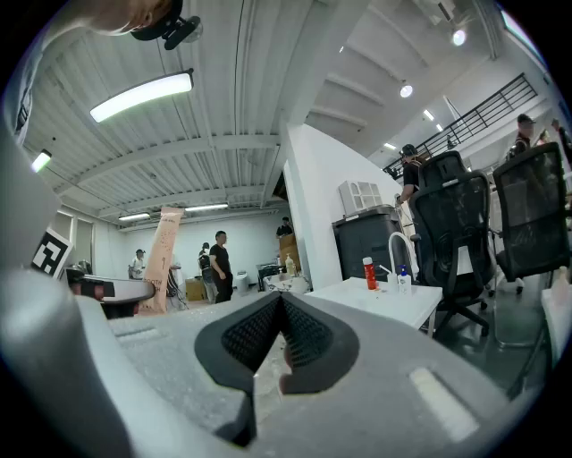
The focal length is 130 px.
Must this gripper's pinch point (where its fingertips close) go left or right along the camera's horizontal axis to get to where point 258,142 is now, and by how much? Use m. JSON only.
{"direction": "left", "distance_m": 0.385}

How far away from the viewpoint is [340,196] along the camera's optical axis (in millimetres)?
2518

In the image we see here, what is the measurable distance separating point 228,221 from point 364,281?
419.2 cm

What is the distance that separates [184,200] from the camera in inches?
118.67

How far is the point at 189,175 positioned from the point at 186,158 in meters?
0.573

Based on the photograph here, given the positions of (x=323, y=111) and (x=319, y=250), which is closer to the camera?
(x=319, y=250)

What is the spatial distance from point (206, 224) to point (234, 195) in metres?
1.669

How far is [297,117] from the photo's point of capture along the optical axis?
1.371 metres

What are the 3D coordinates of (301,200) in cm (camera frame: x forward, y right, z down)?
(134.2, 16.8, -25.7)

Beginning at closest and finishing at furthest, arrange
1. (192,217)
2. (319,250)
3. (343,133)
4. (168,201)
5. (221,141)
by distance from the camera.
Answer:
1. (319,250)
2. (221,141)
3. (168,201)
4. (192,217)
5. (343,133)

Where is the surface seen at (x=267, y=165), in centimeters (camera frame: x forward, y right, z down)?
(255.2, -34.4, -122.2)

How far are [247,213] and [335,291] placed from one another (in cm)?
389.7

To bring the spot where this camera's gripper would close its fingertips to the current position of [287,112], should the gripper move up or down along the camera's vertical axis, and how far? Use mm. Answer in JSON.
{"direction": "up", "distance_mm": 1472}

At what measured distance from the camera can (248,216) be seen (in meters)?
4.435

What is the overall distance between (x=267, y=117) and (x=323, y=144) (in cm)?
169.0

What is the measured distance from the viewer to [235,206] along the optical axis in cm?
419.6

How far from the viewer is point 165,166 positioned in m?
1.950

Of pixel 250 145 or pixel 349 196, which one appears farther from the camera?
pixel 349 196

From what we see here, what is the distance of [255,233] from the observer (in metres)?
4.381

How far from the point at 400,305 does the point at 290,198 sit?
208.5 centimetres

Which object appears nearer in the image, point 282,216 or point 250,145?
point 250,145

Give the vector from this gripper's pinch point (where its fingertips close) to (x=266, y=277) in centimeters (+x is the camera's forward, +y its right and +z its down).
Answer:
(158.2, -23.0, 61.8)

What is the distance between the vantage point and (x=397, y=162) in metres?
4.210

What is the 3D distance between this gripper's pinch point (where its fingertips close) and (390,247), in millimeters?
762

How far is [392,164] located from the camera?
14.405 feet

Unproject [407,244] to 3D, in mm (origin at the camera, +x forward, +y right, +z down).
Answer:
(442, 508, 76)

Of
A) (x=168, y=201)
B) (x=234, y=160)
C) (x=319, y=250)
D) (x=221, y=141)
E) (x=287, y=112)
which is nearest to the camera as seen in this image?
(x=319, y=250)
